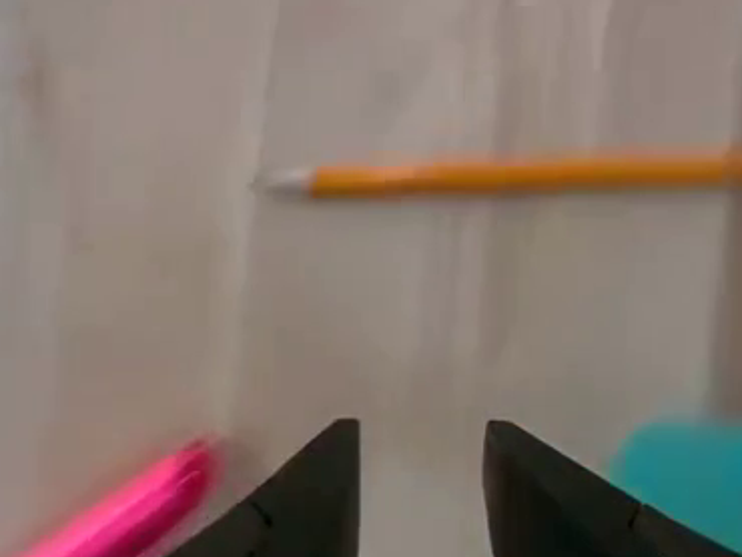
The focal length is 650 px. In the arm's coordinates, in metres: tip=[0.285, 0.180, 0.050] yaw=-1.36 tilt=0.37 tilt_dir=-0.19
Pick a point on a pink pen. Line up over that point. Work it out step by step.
Pink pen: at (113, 519)
Going straight down, the gripper lands at: (377, 409)
Error right in the picture ≈ -0.066 m
Error up in the picture ≈ -0.025 m
Picture right, in the arm's axes = (cos(yaw), sin(yaw)) = (cos(-1.36), sin(-1.36)) = (0.209, -0.978)
Picture up, in the arm's axes = (-sin(yaw), cos(yaw)) = (0.978, 0.209)
Move = error right × picture right + error up × picture up = -0.066 × (0.209, -0.978) + (-0.025) × (0.978, 0.209) = (-0.038, 0.059) m
New position = tip + move = (0.285, 0.180) + (-0.038, 0.059) = (0.247, 0.239) m
Length of the move = √((-0.038)² + 0.059²) = 0.070 m
Already lined up (within 0.02 m)? 0.070 ≥ 0.02, so no
